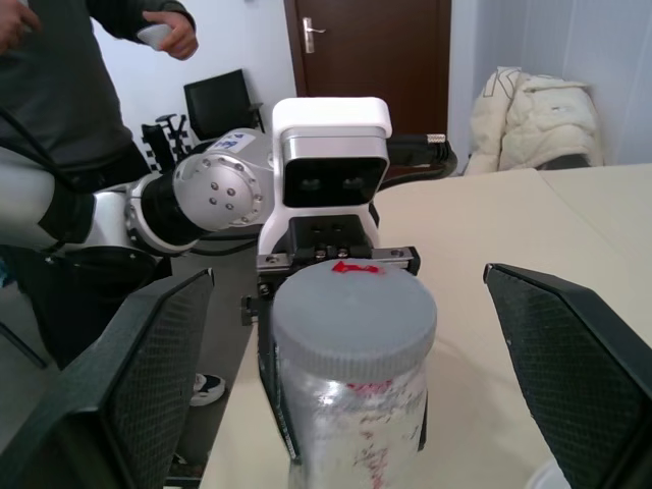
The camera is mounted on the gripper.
Question: Looking at this photo, what's the depth of the surface at <107, 139>? Report lengths in cm. A rough figure will do.
Answer: 90 centimetres

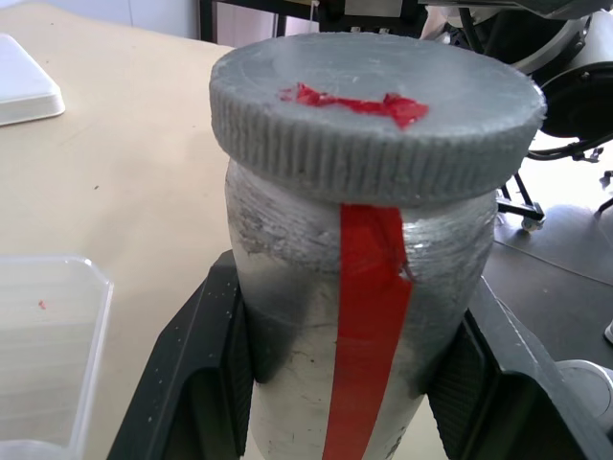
Question: Looking at this photo, what's the depth of the jar at pixel <359, 315>? Report lengths in cm. A rough figure will do.
Answer: 6 centimetres

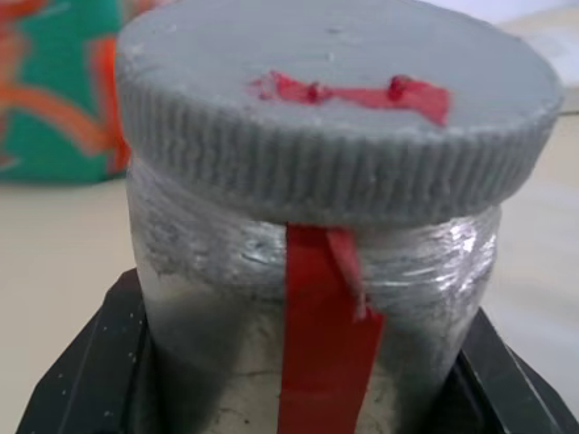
Question: Looking at this photo, what's the depth of the lid at pixel <338, 91>? Report lengths in cm. A rough figure will do.
Answer: 6 centimetres

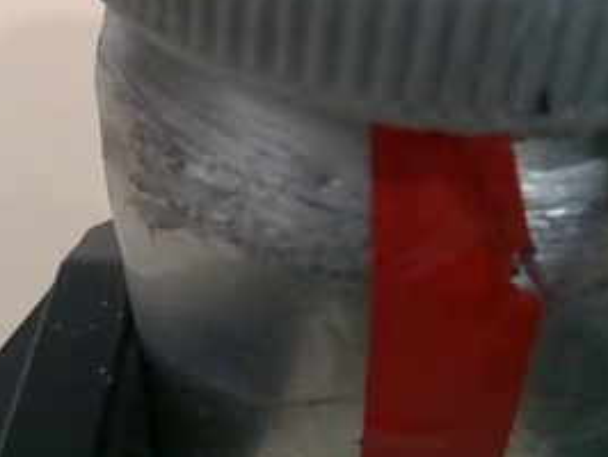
Question: Looking at this photo, what's the depth of the jar at pixel <405, 401>? Report lengths in cm. A rough figure will do.
Answer: 6 centimetres

